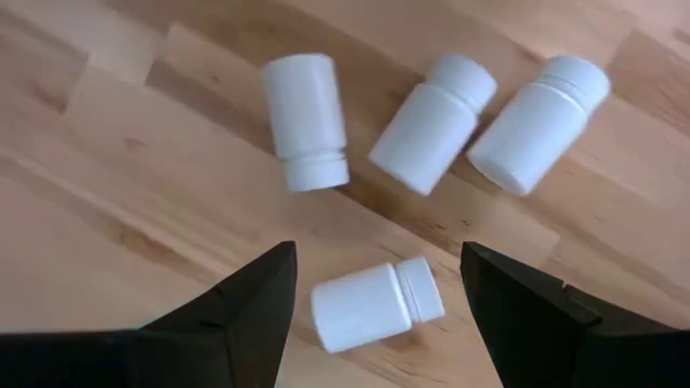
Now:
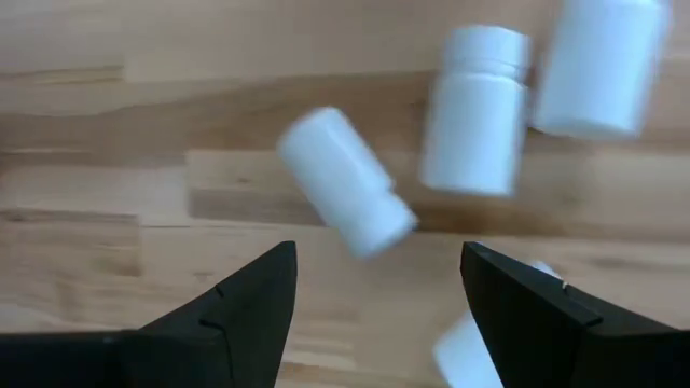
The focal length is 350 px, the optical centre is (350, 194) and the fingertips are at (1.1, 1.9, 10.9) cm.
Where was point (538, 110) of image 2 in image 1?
[476, 144]
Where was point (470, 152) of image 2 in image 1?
[417, 151]
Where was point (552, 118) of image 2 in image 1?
[483, 155]
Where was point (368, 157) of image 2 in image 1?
[336, 113]
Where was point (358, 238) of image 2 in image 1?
[298, 177]
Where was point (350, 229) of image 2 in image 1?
[294, 166]
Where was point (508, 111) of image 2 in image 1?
[459, 136]
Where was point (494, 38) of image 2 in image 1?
[476, 75]
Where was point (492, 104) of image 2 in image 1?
[451, 124]
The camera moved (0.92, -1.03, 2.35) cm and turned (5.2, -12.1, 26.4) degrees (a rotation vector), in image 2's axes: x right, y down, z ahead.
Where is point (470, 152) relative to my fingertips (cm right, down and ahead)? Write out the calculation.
Same point in image 1: (417, 151)
Lens distortion: small
With the camera's turn undone = (417, 151) rotated by (-5.2, 12.1, -26.4) degrees = (473, 137)
Parallax in y = 137 - 152 = -15 px
Pixels from centre = 137 - 194 = -57 px
Depth = (focal length × move down - pixels from centre × move ahead) / parallax = (350 × (-1.03) - (-57) × 2.35) / (-15) = (-360.5 - (-133.95)) / (-15) = -226.55 / (-15) = 15.1 cm
Right of the camera = (x - centre x) × depth / focal length = (470 - 350) × 15.1 / 350 = 5.2 cm
Down from the camera = (y - centre y) × depth / focal length = (152 - 194) × 15.1 / 350 = -1.8 cm
Offset = (right, down, depth) - fingertips = (5.2, -1.8, 15.1) - (1.1, 1.9, 10.9) = (4.1, -3.7, 4.2) cm
If I closed now, would that point be between the fingertips? no
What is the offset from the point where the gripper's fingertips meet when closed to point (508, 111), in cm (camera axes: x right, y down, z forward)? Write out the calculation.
Same point in image 1: (459, 136)
Lens distortion: small
With the camera's turn undone = (459, 136) rotated by (-5.2, 12.1, -26.4) degrees = (508, 101)
Parallax in y = 101 - 111 = -10 px
Pixels from centre = 101 - 194 = -93 px
Depth = (focal length × move down - pixels from centre × move ahead) / parallax = (350 × (-1.03) - (-93) × 2.35) / (-10) = (-360.5 - (-218.55)) / (-10) = -141.95 / (-10) = 14.2 cm
Right of the camera = (x - centre x) × depth / focal length = (508 - 350) × 14.2 / 350 = 6.4 cm
Down from the camera = (y - centre y) × depth / focal length = (111 - 194) × 14.2 / 350 = -3.4 cm
Offset = (right, down, depth) - fingertips = (6.4, -3.4, 14.2) - (1.1, 1.9, 10.9) = (5.3, -5.3, 3.3) cm
If I closed now, would that point be between the fingertips? no
